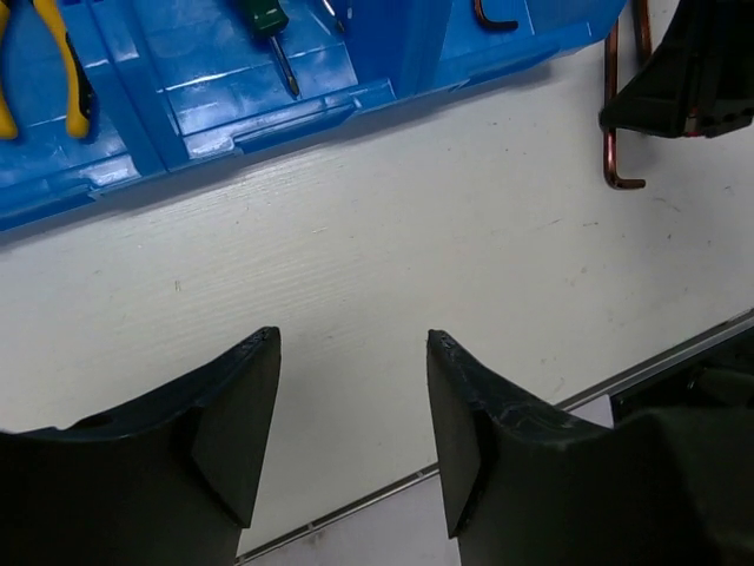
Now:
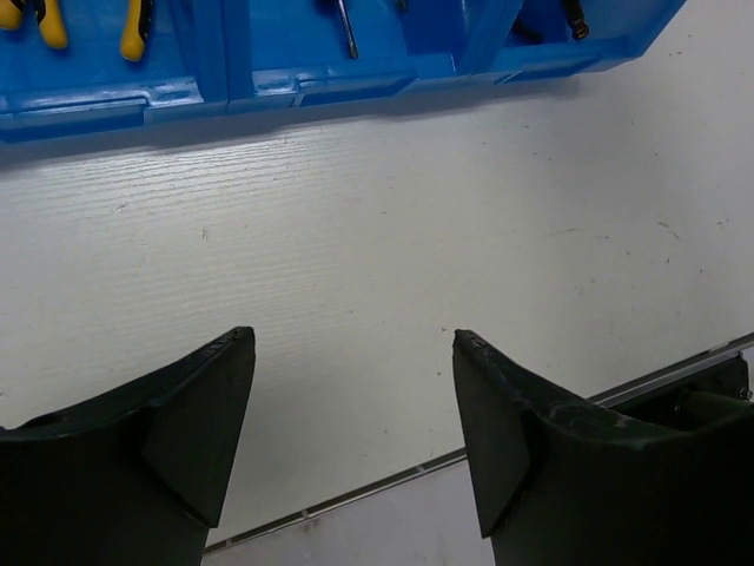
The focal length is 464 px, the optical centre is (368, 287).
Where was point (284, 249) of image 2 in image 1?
[256, 287]
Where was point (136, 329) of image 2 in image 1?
[127, 381]
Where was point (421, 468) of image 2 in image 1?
[420, 474]
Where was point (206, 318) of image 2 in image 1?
[191, 362]
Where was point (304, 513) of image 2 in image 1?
[310, 526]
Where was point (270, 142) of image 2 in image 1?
[228, 187]
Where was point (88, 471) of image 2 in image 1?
on the gripper
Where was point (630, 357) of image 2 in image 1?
[635, 341]
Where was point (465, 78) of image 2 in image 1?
[410, 97]
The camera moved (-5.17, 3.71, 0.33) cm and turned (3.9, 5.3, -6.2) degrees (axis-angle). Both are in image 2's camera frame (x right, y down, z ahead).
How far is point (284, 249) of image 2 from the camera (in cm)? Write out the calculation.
Same point in image 1: (256, 287)
Lens distortion: small
Without the rotation = (256, 287) rotated by (-3.9, -5.3, 6.2) degrees = (208, 304)
Shift in x = 208 - 284 = -76 px
Pixels from centre = 208 - 368 = -160 px
Depth = (focal length * move right - pixels from centre * move ahead) / shift = (464 * (-5.17) - (-160) * 0.33) / (-76) = (-2398.88 - (-52.8)) / (-76) = -2346.08 / (-76) = 30.9 cm
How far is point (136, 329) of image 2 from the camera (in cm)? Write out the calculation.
Same point in image 1: (127, 381)
Lens distortion: small
Without the rotation = (127, 381) rotated by (-3.9, -5.3, 6.2) degrees = (54, 390)
Shift in x = 54 - 136 = -82 px
Pixels from centre = 54 - 368 = -314 px
Depth = (focal length * move right - pixels from centre * move ahead) / shift = (464 * (-5.17) - (-314) * 0.33) / (-82) = (-2398.88 - (-103.62)) / (-82) = -2295.26 / (-82) = 28.0 cm
